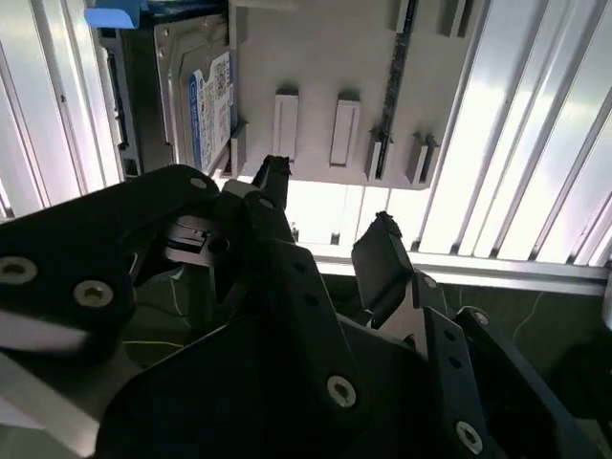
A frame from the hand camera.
How far back from the lens is the disk at (182, 96) (centimeters)? Return JSON.
=> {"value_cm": 17.0}
Compare the depth of pixel (601, 287) and the fixture at (325, 57). Which is farther? Return JSON.
=> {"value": "pixel (601, 287)"}
How much is the distance from the disk at (182, 96) to the fixture at (325, 57) (centimeters)? Return JSON.
=> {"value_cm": 14.3}
Out of pixel (353, 126) and the white-and-blue label at (215, 96), which one is the farther away? Return JSON.
=> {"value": "pixel (353, 126)"}
For this image, determine the depth of pixel (239, 39). Use centimeters. Return JSON.
=> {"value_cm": 26.0}
pixel (265, 76) further than 20 centimeters from cam
Return JSON.
=> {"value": true}
Which one is deeper in the image, pixel (367, 234) or pixel (393, 40)? Return JSON.
=> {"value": "pixel (393, 40)"}
Along the viewing direction, how far away is pixel (381, 126) (centimeters)? Return JSON.
=> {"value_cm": 29.9}
